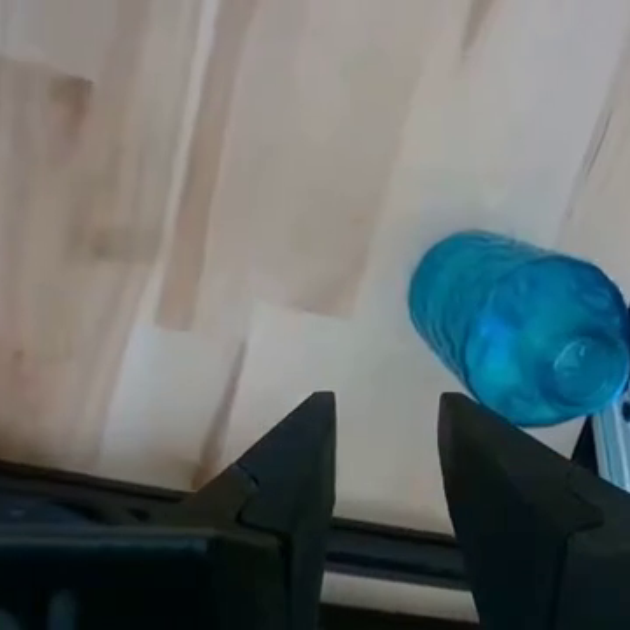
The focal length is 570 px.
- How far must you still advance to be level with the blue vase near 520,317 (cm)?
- Still 8.5cm.
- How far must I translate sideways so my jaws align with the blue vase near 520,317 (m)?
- 0.050m right, approximately.
